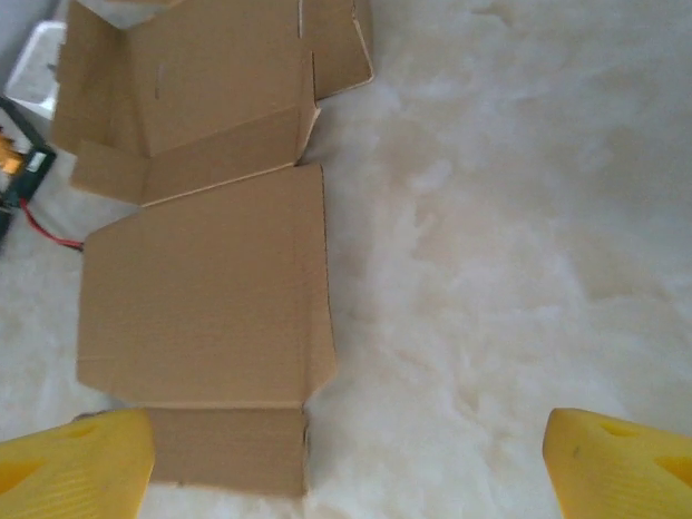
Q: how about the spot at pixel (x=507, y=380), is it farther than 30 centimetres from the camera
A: No.
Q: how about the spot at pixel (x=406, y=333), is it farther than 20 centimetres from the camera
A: Yes.
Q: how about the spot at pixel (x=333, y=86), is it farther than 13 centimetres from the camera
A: Yes.
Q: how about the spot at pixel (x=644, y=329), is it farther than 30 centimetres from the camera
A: No.
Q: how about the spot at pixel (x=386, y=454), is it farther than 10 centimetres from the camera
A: Yes.
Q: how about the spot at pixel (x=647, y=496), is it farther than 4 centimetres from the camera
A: Yes.
